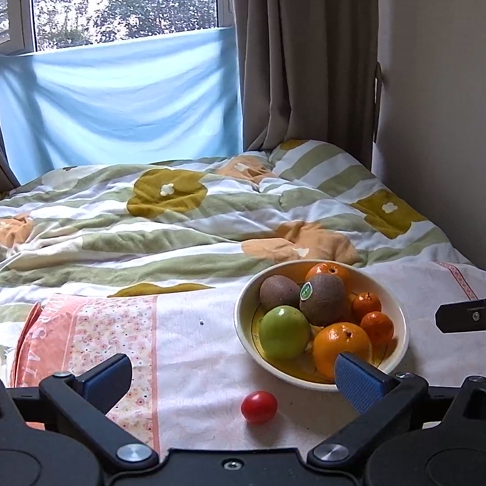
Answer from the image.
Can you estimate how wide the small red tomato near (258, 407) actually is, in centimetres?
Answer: 3.5 centimetres
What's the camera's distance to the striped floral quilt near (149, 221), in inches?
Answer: 36.9 inches
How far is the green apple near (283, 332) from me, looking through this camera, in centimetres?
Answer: 32.6 centimetres
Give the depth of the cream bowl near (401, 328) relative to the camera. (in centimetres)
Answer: 34.3 centimetres
